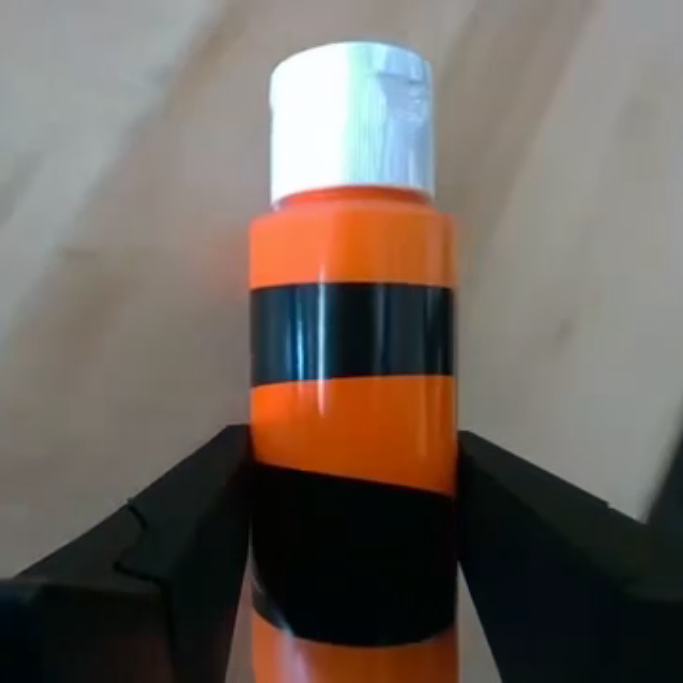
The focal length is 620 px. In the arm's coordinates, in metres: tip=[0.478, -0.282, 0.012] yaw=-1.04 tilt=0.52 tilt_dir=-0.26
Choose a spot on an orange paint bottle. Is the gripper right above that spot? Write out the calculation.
Orange paint bottle: at (353, 285)
Spot straight below the gripper: (348, 454)
Offset right in the picture: about -0.011 m
Offset up in the picture: about 0.027 m
Picture right, in the arm's axes = (cos(yaw), sin(yaw)) = (cos(-1.04), sin(-1.04)) = (0.506, -0.862)
Picture up, in the arm's axes = (-sin(yaw), cos(yaw)) = (0.862, 0.506)
Move = offset right * picture right + offset up * picture up = -0.011 * (0.506, -0.862) + 0.027 * (0.862, 0.506) = (0.018, 0.023) m
Goal = tip + move = (0.478, -0.282) + (0.018, 0.023) = (0.496, -0.259) m
Length of the move = sqrt(0.018^2 + 0.023^2) = 0.029 m
Lined up (within 0.02 m)? 0.029 >= 0.02, so no
